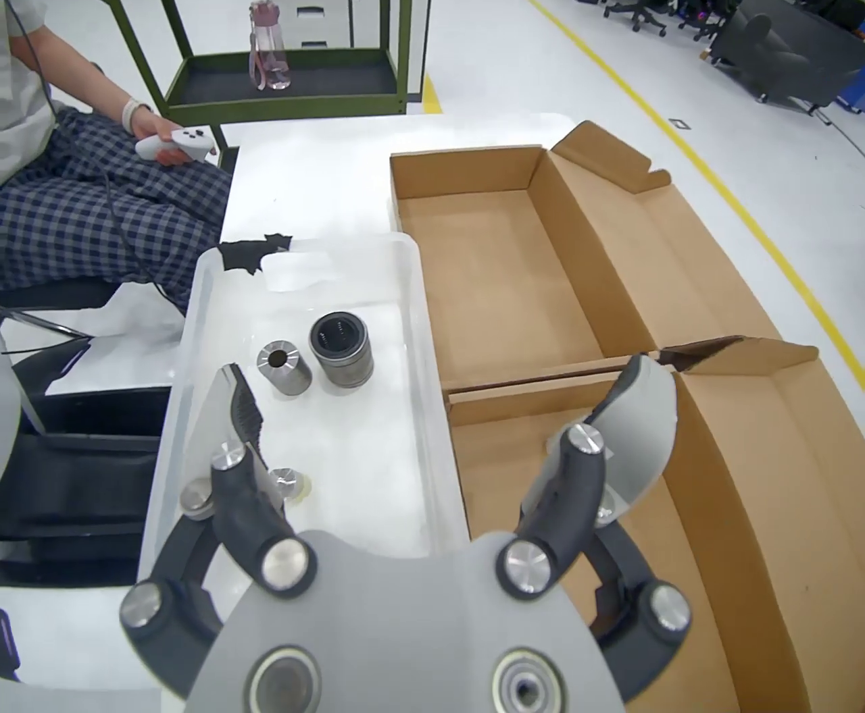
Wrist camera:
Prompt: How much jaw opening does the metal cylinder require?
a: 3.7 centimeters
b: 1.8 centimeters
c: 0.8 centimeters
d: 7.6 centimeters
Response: a

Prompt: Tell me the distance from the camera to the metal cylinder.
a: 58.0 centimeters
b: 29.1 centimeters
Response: b

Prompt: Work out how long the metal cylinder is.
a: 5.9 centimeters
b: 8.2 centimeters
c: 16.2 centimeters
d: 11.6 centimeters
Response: a

